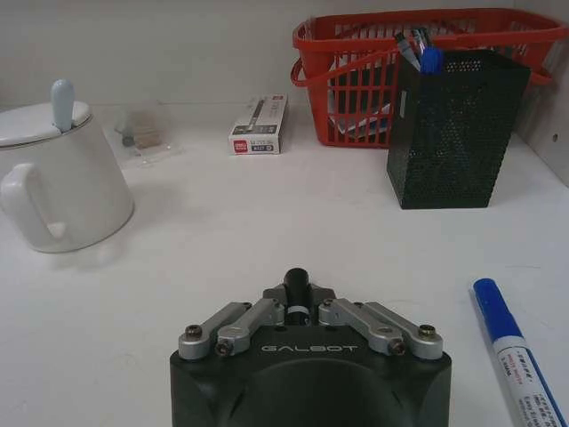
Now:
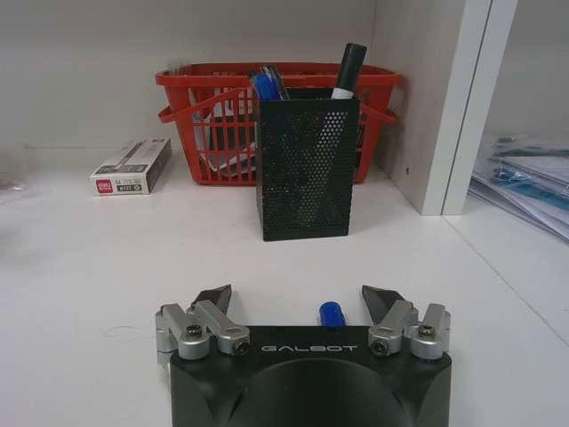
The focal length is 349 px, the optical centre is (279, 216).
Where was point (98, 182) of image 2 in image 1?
[235, 143]
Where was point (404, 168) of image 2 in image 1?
[550, 134]
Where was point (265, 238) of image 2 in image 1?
[402, 207]
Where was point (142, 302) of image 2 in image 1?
[301, 260]
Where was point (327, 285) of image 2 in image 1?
[470, 258]
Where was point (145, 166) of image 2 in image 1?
[275, 127]
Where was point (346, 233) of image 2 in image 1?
[486, 205]
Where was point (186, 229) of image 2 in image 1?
[322, 193]
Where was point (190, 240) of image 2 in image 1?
[329, 204]
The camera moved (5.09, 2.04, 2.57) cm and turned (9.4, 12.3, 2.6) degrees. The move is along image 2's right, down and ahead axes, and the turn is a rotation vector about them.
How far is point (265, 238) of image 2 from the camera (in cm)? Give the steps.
In image 1: (402, 207)
Lens distortion: small
With the camera's turn undone = (402, 207) rotated by (-9.4, -12.3, -2.6) degrees = (324, 260)
Shift in x = 324 - 265 = 59 px
Pixels from centre = 324 - 279 = 45 px
Depth = (focal length * move right - pixels from centre * move ahead) / shift = (349 * 5.09 - 45 * 2.57) / 59 = (1776.41 - 115.65) / 59 = 1660.76 / 59 = 28.1 cm
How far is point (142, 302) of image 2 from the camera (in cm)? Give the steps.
In image 1: (301, 260)
Lens distortion: small
With the camera's turn undone = (301, 260) rotated by (-9.4, -12.3, -2.6) degrees = (228, 321)
Shift in x = 228 - 142 = 86 px
Pixels from centre = 228 - 279 = -51 px
Depth = (focal length * move right - pixels from centre * move ahead) / shift = (349 * 5.09 - (-51) * 2.57) / 86 = (1776.41 - (-131.07)) / 86 = 1907.48 / 86 = 22.2 cm
